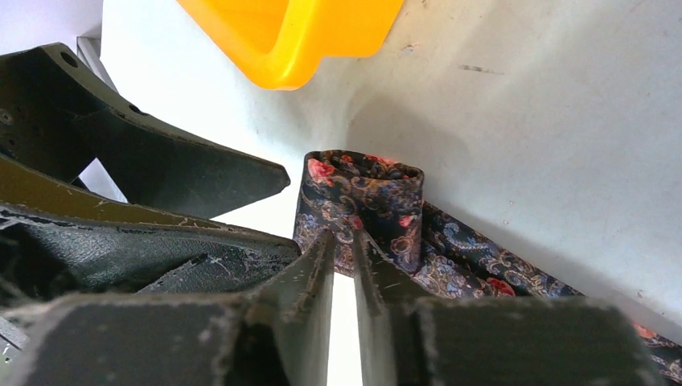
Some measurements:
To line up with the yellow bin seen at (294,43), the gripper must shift left.
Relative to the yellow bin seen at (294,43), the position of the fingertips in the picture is lower.
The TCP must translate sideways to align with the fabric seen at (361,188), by 0.3 inches right.
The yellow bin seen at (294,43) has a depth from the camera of 4.1 inches.
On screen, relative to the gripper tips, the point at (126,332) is lower.
